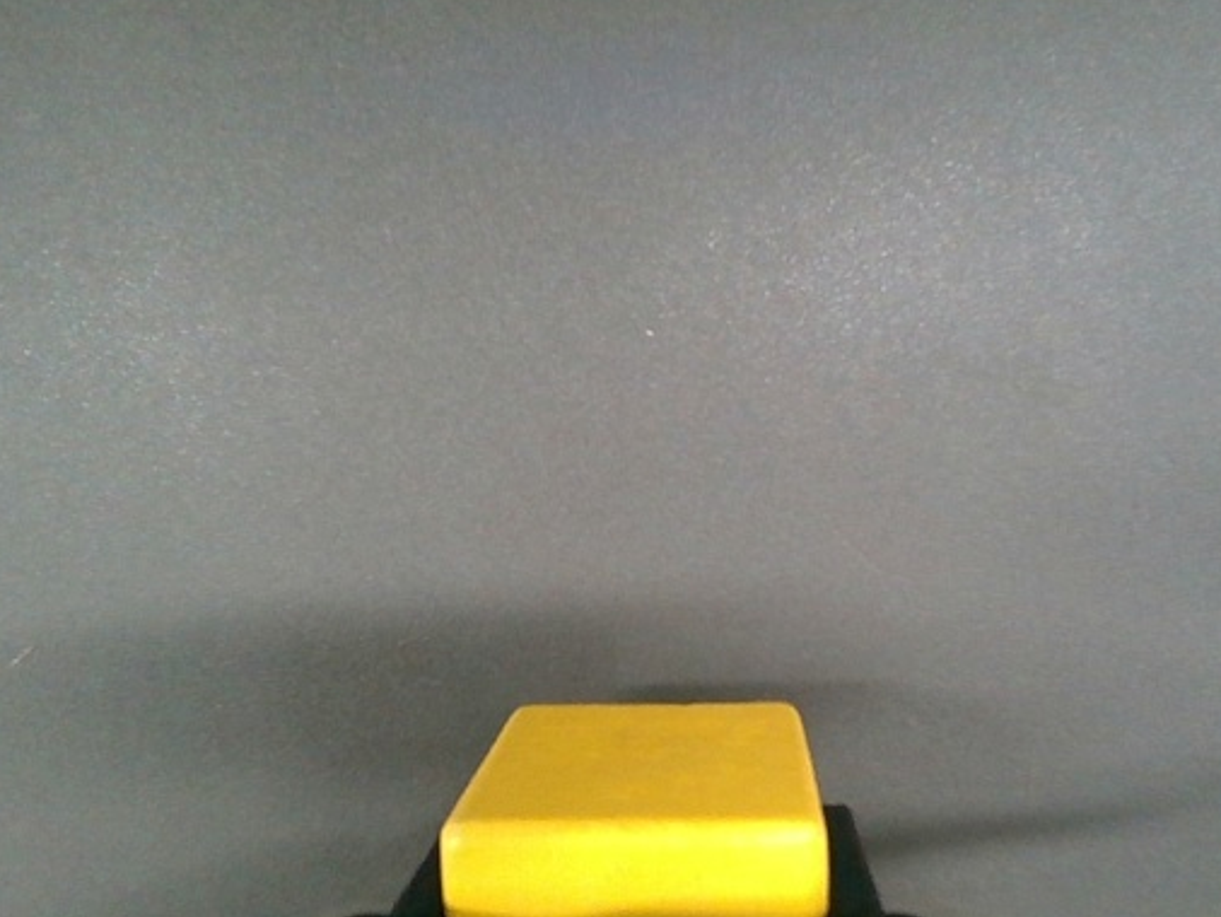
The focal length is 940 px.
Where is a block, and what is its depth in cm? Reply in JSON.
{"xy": [638, 850], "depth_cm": 11.8}
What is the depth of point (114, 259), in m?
0.17
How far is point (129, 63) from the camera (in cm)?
17.1
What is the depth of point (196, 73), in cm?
17.1
